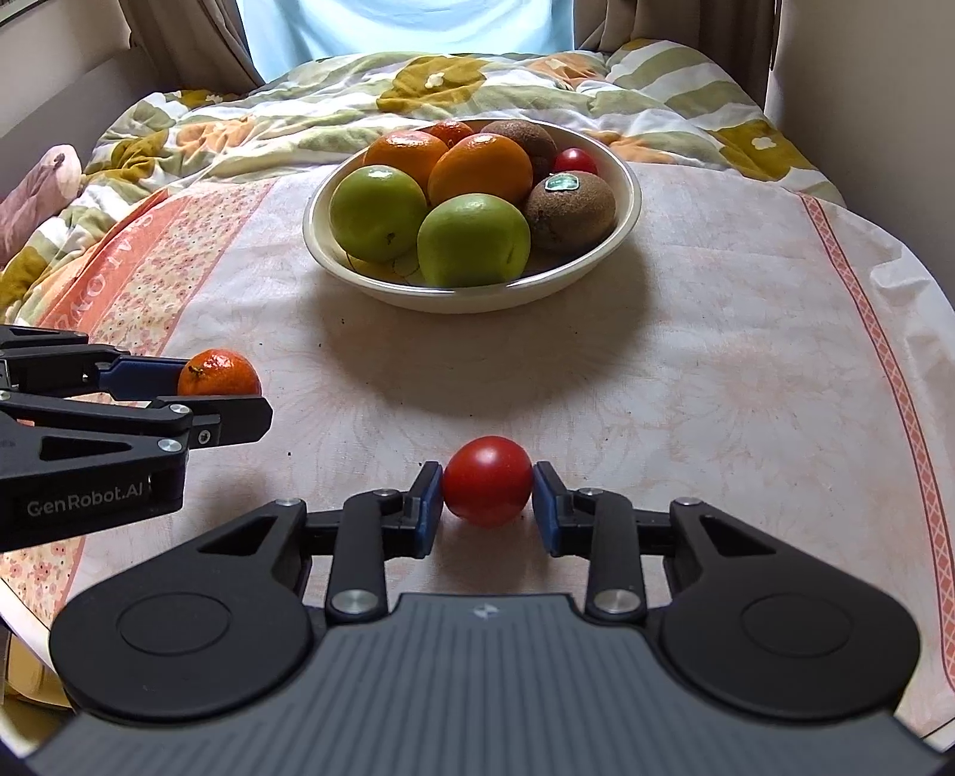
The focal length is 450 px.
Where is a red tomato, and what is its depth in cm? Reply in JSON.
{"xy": [487, 488], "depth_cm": 13.0}
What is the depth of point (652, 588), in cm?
13.3
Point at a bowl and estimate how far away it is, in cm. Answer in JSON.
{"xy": [627, 178], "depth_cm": 24.0}
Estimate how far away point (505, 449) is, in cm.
13.9
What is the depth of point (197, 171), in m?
0.817
